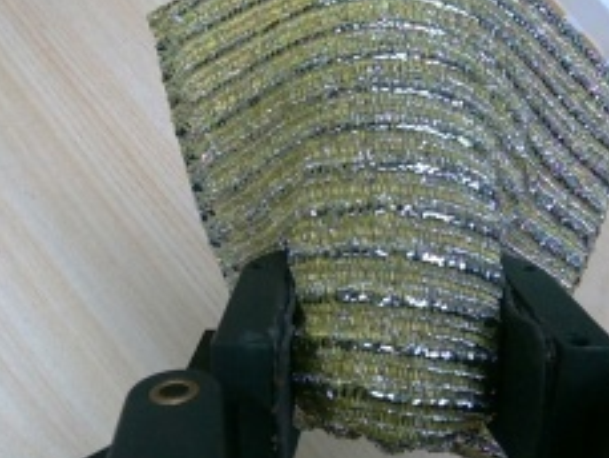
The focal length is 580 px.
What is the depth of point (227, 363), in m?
0.07
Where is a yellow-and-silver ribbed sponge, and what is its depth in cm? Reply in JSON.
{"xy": [405, 118], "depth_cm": 9.0}
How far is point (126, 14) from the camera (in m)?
0.22
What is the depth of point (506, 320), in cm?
8.6
